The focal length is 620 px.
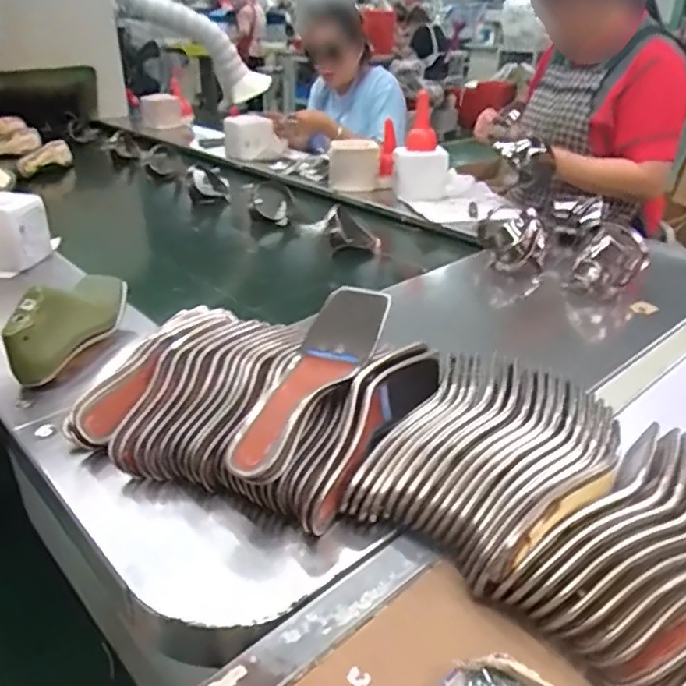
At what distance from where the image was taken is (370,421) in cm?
58.7

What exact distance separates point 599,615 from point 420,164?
1128mm

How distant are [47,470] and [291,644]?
355mm

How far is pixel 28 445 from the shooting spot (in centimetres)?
69.1

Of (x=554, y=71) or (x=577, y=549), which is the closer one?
(x=577, y=549)

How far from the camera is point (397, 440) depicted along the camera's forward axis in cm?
57.6

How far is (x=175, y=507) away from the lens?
23.93 inches

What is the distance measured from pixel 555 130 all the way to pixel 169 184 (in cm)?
103.7

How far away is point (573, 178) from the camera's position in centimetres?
137.4

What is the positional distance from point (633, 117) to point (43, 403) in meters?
1.227

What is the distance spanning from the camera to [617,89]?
1.265 metres

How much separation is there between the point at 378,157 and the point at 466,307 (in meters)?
0.414

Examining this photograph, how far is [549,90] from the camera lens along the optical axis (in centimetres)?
142.0

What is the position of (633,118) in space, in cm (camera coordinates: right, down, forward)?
(60.2, -46.6, 127.8)

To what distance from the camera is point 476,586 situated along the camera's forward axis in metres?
0.470

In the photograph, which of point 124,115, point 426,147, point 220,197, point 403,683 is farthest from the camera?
point 124,115

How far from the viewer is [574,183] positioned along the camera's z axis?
4.520ft

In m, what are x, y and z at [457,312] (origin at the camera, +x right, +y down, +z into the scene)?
(0.279, -0.073, 1.496)

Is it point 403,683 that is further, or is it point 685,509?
point 685,509

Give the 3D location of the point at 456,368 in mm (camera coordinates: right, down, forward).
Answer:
(118, 26, 643)

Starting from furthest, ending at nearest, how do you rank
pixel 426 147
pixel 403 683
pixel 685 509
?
pixel 426 147
pixel 685 509
pixel 403 683

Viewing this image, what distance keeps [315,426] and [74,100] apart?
1890 millimetres

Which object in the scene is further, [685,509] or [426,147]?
[426,147]
